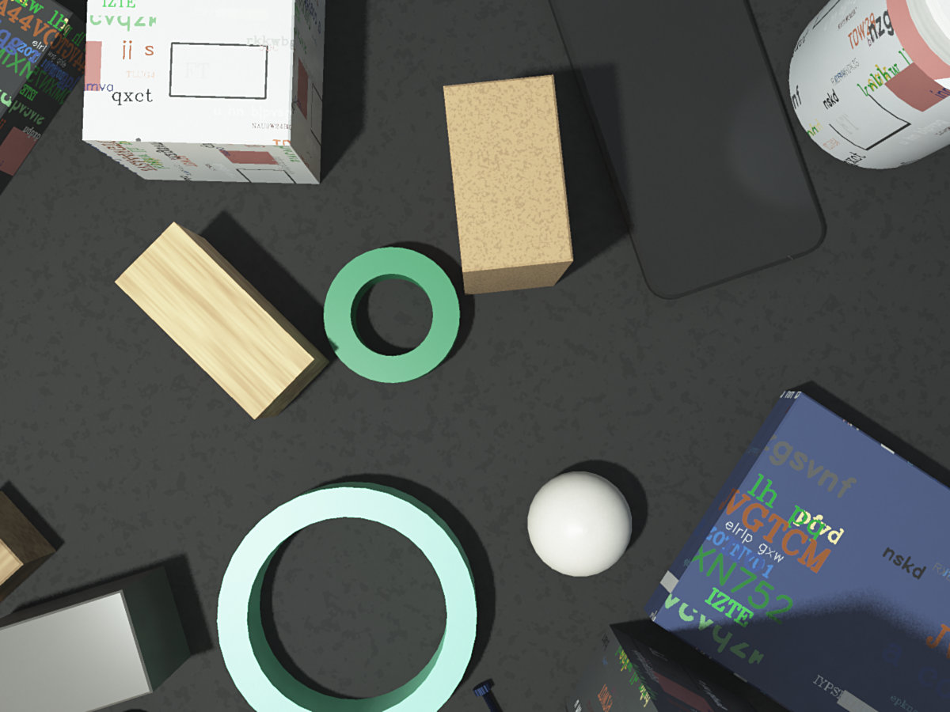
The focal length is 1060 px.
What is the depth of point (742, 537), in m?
0.40
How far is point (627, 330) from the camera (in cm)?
42.8
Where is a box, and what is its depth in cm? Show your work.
Pixel: (508, 183)
Opposite edges: (454, 190), (564, 179)
Span in the image = sqrt((564 - 454)^2 + (190 - 179)^2) = 111 px
Physical span: about 3.6 cm
Depth = focal length * physical span / span in the image = 1060 * 3.6 / 111 = 34.4 cm
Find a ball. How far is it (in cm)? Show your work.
Pixel: (579, 524)
Opposite edges: (579, 471), (579, 576)
Span in the image = 576 - 471 = 105 px
Physical span: about 3.9 cm
Depth = focal length * physical span / span in the image = 1060 * 3.9 / 105 = 39.4 cm
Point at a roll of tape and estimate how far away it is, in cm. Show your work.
Pixel: (254, 562)
Opposite edges: (219, 596), (475, 596)
Span in the image = 475 - 219 = 256 px
Physical span: about 9.7 cm
Depth = focal length * physical span / span in the image = 1060 * 9.7 / 256 = 40.2 cm
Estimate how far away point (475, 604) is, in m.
0.40
